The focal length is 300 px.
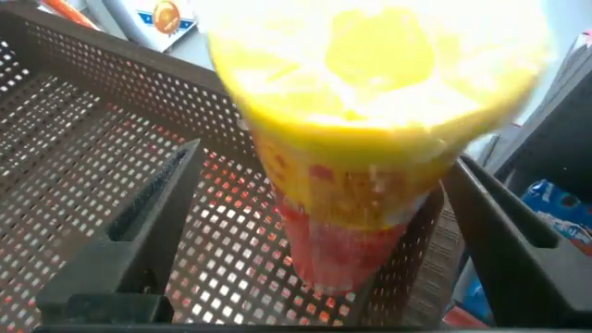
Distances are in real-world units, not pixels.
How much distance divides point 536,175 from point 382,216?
1.826 ft

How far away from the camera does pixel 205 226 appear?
0.947ft

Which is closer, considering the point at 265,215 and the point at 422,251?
the point at 422,251

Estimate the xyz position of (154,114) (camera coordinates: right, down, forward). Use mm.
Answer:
(-155, -60, 333)

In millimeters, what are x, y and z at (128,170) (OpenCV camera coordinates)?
(-177, 2, 319)

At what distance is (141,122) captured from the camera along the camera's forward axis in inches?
13.68

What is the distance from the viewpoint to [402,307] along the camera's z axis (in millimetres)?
174

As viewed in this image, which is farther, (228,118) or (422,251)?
(228,118)

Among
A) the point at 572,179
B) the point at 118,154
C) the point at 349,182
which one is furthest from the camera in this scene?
the point at 572,179

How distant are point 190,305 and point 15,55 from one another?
0.381 m

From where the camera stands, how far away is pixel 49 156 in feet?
1.109

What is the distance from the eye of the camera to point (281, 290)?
25.4cm

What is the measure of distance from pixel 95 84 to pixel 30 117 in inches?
3.65

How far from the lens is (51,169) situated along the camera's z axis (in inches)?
12.98

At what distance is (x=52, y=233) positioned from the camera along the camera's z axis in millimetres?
292

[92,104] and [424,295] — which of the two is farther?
[92,104]

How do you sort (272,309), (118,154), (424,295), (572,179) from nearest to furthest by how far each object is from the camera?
(424,295), (272,309), (118,154), (572,179)

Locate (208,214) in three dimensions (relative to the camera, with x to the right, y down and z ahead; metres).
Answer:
(-0.085, 0.043, 0.293)

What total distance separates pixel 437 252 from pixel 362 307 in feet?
0.274

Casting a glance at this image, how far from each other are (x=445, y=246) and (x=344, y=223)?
0.396 ft

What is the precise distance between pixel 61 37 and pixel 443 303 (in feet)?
1.380

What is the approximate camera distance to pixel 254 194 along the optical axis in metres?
0.298

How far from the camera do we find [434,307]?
0.168 m
